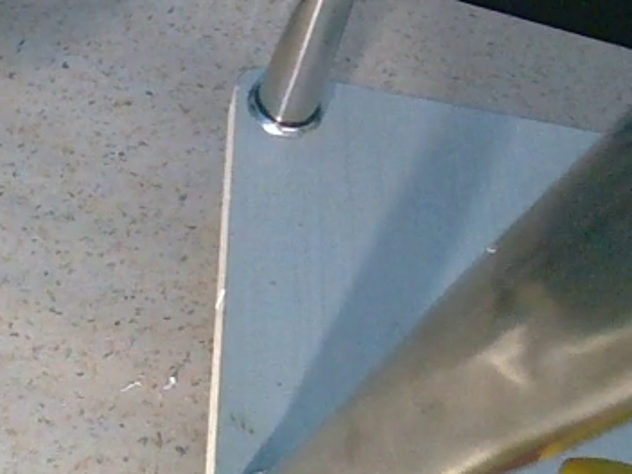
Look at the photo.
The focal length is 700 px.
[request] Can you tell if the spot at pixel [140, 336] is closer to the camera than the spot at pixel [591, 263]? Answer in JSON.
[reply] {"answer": false}
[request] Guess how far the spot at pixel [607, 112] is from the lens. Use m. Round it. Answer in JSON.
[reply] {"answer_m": 0.45}
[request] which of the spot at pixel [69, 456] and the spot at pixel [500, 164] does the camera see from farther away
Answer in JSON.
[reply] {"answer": "spot at pixel [500, 164]"}
